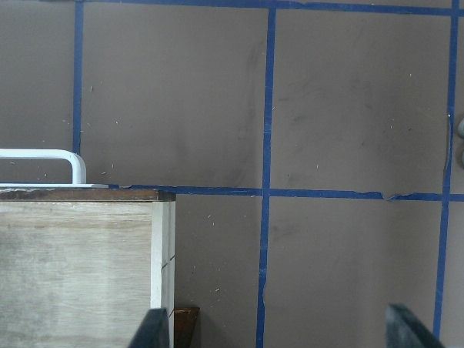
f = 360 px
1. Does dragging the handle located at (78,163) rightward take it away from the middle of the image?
no
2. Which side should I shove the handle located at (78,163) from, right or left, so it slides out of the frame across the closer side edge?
right
